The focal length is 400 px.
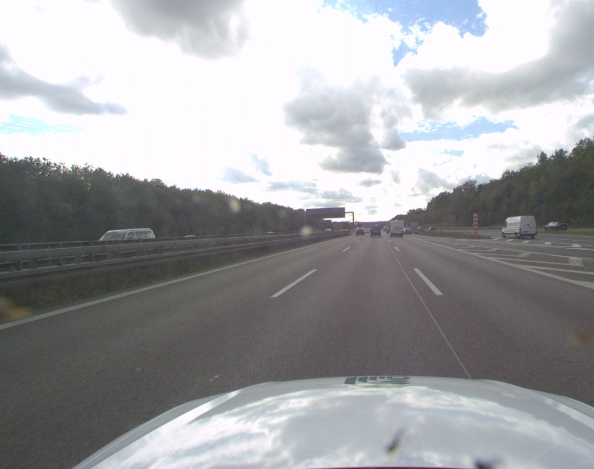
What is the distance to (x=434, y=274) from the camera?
12.0 meters

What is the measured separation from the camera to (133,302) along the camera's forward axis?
31.7 feet

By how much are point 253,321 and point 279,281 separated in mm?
4975

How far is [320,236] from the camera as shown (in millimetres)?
51935

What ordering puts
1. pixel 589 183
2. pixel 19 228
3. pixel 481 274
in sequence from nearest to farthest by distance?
pixel 481 274 → pixel 589 183 → pixel 19 228

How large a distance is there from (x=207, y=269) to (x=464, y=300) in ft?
38.4

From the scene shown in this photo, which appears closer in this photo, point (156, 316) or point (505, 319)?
point (505, 319)

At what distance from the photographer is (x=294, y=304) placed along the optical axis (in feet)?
27.1

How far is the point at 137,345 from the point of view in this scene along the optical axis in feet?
19.6

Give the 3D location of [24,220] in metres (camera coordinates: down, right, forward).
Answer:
(-2.69, -46.78, 81.49)

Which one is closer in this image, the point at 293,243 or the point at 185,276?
the point at 185,276

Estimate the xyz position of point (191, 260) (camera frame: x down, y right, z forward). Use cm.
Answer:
(112, -438, 1891)

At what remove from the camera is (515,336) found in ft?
16.4

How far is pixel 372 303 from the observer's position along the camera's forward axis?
310 inches

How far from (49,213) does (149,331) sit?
88.1m

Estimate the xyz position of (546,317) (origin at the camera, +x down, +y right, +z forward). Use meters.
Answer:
(1.36, 4.09, 5.95)

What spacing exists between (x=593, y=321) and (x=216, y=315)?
628 centimetres

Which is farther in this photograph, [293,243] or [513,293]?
[293,243]

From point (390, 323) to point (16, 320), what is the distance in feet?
21.8

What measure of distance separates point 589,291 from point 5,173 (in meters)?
86.0

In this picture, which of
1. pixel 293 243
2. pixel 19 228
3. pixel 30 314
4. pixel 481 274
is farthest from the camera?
pixel 19 228

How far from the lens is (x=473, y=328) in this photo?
219 inches

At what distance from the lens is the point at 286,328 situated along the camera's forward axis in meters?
6.33
